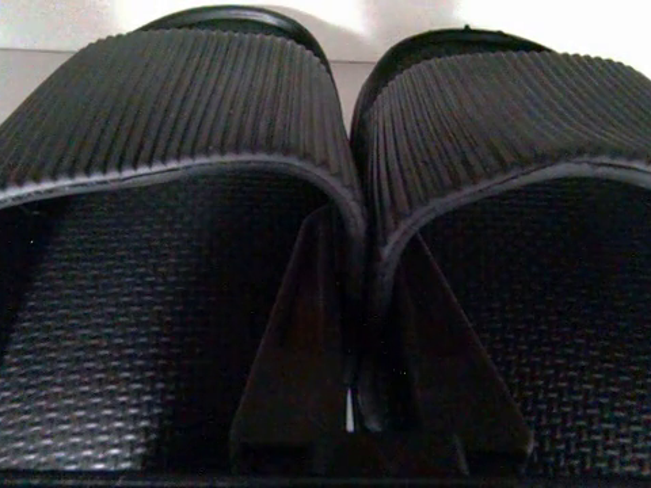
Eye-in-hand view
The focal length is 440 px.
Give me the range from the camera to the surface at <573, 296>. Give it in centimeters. ~14.0 centimeters.
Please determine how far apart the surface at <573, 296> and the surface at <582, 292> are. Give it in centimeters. ~0.3 centimeters.
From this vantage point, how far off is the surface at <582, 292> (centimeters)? ~14.0 centimeters.
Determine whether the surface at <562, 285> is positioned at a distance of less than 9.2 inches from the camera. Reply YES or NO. YES.
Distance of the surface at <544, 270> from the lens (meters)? ~0.145 meters.
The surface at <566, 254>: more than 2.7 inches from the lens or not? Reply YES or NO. YES.
